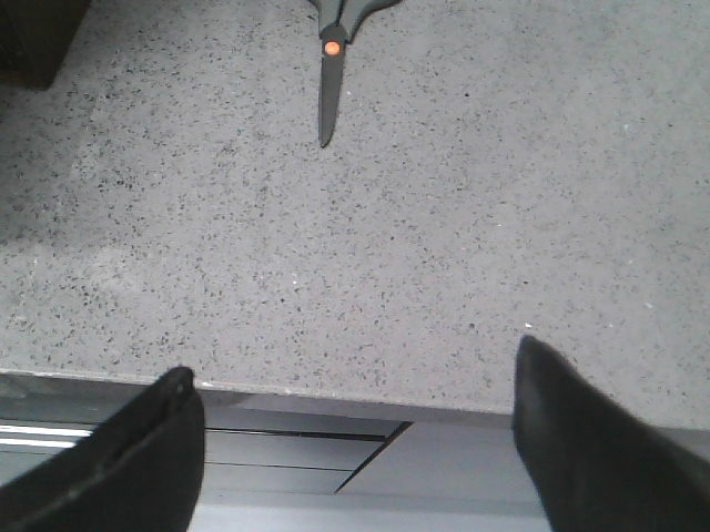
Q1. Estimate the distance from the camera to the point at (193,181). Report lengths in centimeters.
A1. 31.8 centimetres

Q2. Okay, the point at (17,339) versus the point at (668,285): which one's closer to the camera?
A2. the point at (17,339)

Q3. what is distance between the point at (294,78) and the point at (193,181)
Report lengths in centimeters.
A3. 10.4 centimetres

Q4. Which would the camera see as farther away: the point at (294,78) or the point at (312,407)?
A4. the point at (294,78)

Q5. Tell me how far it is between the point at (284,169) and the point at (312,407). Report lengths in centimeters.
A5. 14.0 centimetres

